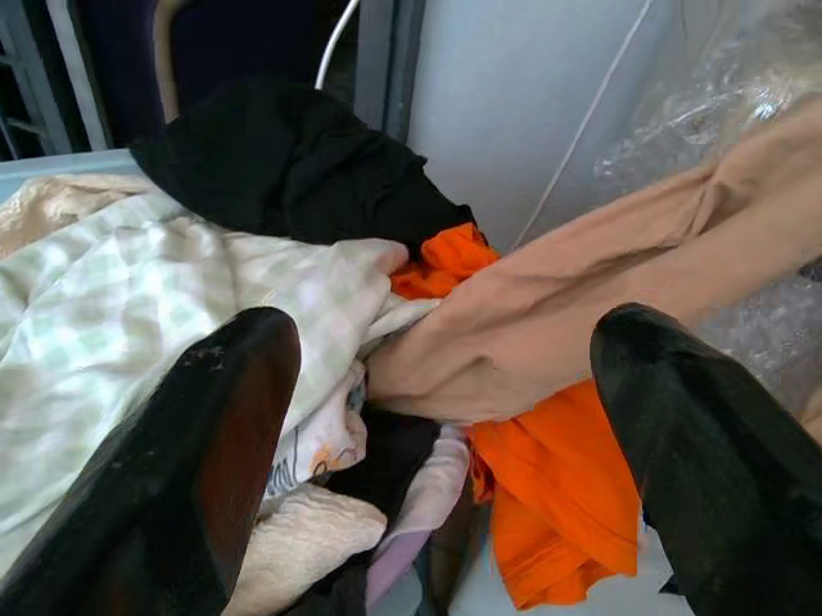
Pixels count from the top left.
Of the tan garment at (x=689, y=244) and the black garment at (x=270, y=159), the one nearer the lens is the tan garment.
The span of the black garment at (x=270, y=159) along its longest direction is 8.6in.
